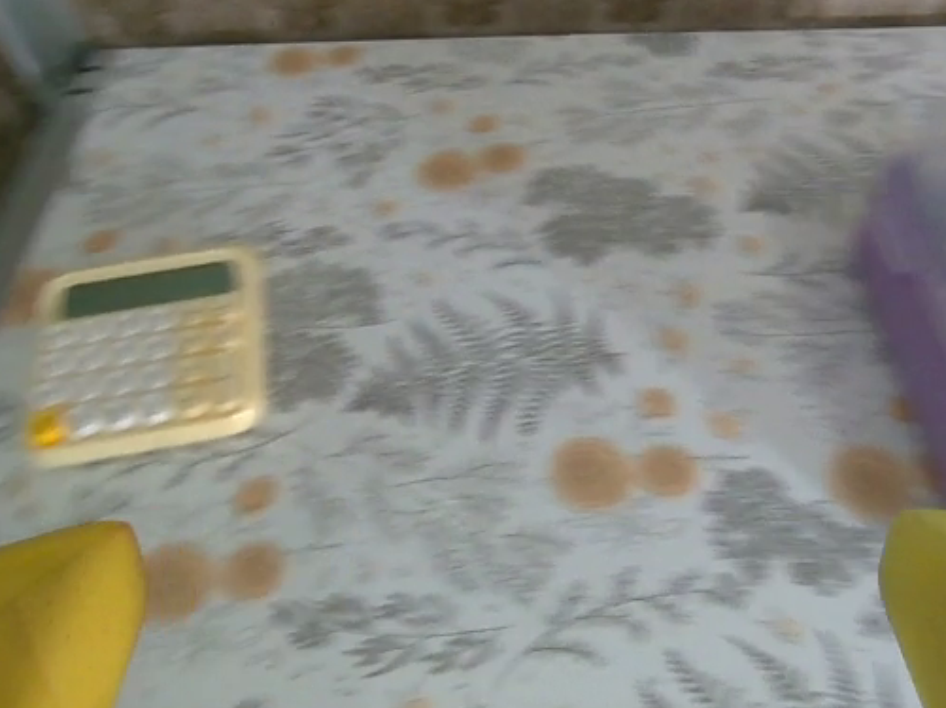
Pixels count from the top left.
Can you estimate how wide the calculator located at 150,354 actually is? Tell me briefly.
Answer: The calculator located at 150,354: about 12.7 centimetres.
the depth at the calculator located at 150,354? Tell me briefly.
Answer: Depth: 40.6 centimetres.
